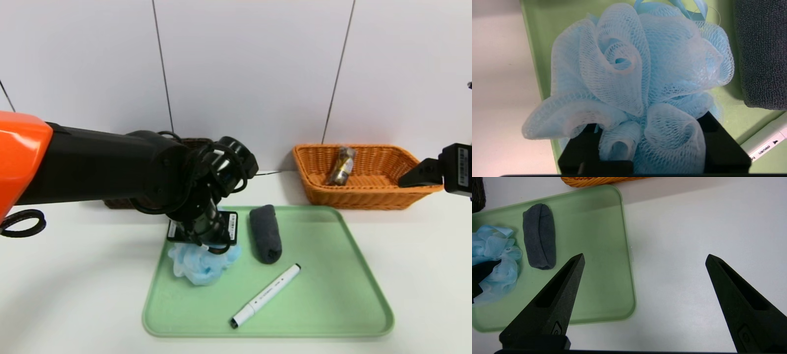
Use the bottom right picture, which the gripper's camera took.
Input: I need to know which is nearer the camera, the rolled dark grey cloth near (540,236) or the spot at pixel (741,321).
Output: The spot at pixel (741,321).
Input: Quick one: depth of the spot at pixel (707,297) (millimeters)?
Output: 298 millimeters.
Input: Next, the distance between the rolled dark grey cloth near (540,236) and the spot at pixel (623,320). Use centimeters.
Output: 23 centimeters.
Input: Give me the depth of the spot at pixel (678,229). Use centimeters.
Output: 31 centimeters.
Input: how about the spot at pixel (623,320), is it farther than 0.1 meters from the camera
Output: Yes.
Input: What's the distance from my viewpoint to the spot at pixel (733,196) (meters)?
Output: 0.29 meters.
